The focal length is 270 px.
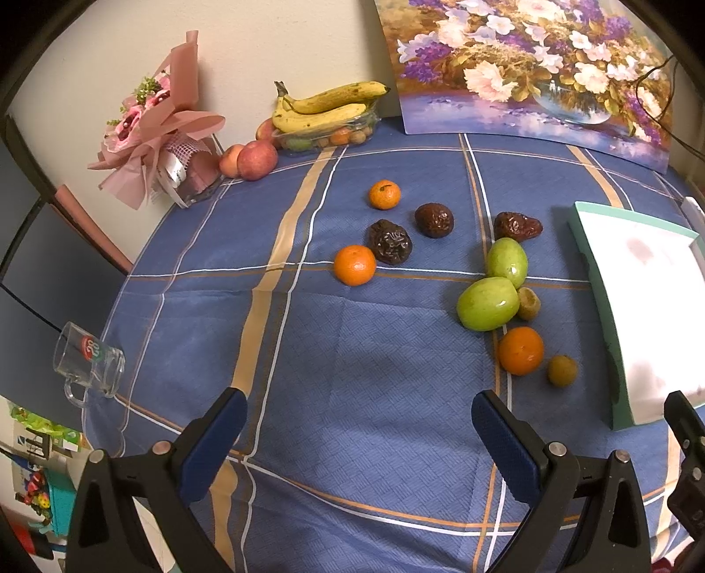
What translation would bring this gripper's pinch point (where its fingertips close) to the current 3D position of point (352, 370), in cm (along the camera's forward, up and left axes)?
(8.0, -1.3, 0.3)

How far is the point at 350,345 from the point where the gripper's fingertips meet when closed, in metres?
0.09

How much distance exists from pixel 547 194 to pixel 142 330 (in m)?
0.57

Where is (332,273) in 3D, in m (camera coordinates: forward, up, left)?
(0.263, 0.035, 0.024)

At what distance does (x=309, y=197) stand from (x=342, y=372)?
0.791ft

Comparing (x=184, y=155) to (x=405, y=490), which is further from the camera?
(x=184, y=155)

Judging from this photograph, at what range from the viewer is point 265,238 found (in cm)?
32.0

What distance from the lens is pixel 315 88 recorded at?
0.38m

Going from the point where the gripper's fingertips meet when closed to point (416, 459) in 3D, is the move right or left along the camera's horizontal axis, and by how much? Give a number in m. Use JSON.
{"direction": "right", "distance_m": 0.042}

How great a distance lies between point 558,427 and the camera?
0.475ft

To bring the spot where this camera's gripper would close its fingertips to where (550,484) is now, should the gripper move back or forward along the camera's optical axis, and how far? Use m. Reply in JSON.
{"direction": "back", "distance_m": 0.084}

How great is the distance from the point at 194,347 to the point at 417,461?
25.4 cm

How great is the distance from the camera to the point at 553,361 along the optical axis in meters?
0.16

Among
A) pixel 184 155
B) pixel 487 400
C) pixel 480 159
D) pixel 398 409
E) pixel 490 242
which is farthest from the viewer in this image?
pixel 184 155

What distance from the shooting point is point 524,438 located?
6.7 cm

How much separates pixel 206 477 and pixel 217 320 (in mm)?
236

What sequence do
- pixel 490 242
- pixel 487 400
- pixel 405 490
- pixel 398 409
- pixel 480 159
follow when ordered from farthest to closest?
pixel 480 159 > pixel 490 242 > pixel 398 409 > pixel 405 490 > pixel 487 400

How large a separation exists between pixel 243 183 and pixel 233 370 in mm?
357

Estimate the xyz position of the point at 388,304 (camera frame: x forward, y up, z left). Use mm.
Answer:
(232, 4, -28)

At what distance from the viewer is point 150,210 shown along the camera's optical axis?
524 millimetres

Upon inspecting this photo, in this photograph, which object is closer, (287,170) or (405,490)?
(405,490)

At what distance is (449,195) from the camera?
278mm

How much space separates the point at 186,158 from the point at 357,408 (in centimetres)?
45.4

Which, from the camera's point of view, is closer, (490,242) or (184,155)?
(490,242)

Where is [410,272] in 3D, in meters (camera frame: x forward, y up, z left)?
(0.243, 0.034, -0.049)

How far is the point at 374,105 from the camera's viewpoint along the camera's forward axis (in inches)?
13.94

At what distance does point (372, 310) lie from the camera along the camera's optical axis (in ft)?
0.76
